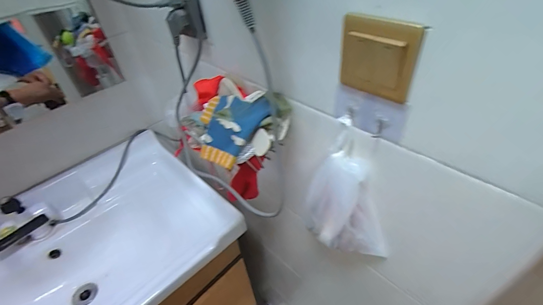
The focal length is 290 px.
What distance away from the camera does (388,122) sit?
1.158 ft

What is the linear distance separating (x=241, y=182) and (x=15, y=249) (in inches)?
27.98

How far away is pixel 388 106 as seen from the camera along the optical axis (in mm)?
342

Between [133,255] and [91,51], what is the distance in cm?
67.4

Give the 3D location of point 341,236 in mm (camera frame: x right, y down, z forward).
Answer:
(117, 142, 483)

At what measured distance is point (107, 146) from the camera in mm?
908

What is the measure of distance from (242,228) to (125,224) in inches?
15.69

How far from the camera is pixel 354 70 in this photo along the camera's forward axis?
1.128 ft

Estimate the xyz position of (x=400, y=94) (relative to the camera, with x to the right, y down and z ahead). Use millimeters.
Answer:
(143, -64, 319)

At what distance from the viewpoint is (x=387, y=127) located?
358 mm

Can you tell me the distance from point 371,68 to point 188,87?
0.37 meters

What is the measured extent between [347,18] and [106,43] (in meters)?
0.91

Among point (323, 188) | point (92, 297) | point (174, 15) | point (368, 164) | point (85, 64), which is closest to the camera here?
point (368, 164)

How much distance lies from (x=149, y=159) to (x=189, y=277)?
446mm

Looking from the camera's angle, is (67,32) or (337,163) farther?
(67,32)

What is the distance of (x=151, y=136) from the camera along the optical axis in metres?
0.97

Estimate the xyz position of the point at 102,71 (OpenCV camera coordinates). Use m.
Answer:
(-0.614, -0.294, 1.041)

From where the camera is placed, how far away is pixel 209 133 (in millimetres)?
458

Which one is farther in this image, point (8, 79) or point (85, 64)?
point (85, 64)

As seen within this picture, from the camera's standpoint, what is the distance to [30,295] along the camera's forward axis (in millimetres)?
764

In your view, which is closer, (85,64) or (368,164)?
(368,164)

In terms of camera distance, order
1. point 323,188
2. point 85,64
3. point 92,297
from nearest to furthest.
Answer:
point 323,188
point 92,297
point 85,64

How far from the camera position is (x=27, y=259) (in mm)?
777
